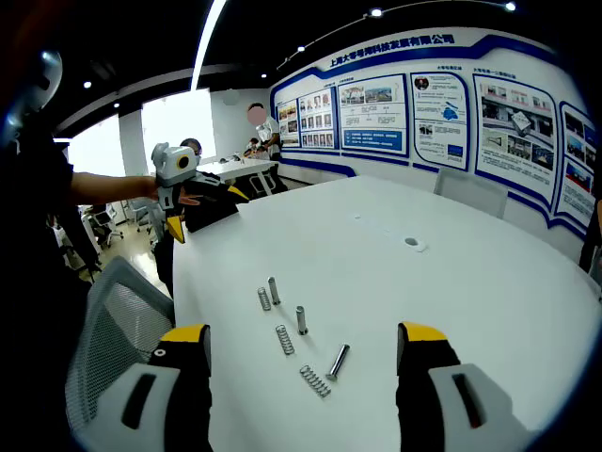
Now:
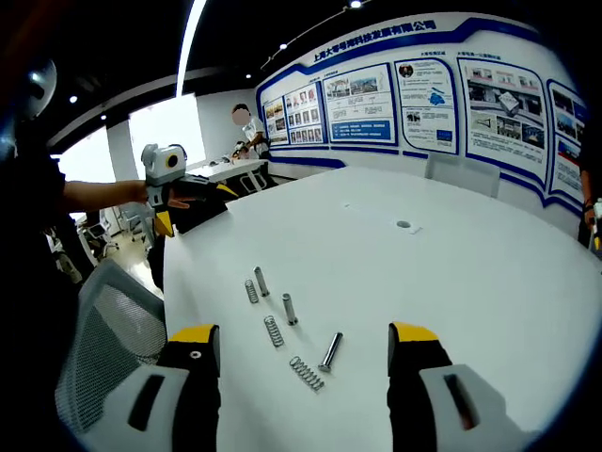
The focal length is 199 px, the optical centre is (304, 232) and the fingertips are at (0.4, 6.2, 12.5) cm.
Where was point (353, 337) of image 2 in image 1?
[360, 349]
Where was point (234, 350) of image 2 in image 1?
[245, 356]
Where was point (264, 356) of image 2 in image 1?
[275, 363]
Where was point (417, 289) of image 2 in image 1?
[420, 306]
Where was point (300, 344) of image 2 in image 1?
[310, 353]
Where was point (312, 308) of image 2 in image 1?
[321, 316]
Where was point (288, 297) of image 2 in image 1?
[301, 309]
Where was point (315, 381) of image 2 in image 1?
[323, 389]
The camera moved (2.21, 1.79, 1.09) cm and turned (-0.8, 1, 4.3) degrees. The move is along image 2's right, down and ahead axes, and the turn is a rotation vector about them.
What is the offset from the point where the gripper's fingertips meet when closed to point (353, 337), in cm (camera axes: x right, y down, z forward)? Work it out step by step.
Same point in image 1: (360, 349)
Lens distortion: too large to triangulate
Depth by eye ≈ 24.1 cm
Right of the camera ≈ 6.8 cm
Down from the camera ≈ 14.4 cm
Offset = (right, down, depth) - fingertips = (6.8, 14.4, 24.1) - (0.4, 6.2, 12.5) = (6.4, 8.2, 11.6) cm
Is that point where the fingertips would close? no
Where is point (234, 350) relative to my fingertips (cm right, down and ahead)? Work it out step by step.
Same point in image 1: (245, 356)
Lens distortion: too large to triangulate
Depth by eye ≈ 23.7 cm
Right of the camera ≈ -10.1 cm
Down from the camera ≈ 17.0 cm
Offset = (right, down, depth) - fingertips = (-10.1, 17.0, 23.7) - (0.4, 6.2, 12.5) = (-10.5, 10.8, 11.2) cm
Is that point where the fingertips would close? no
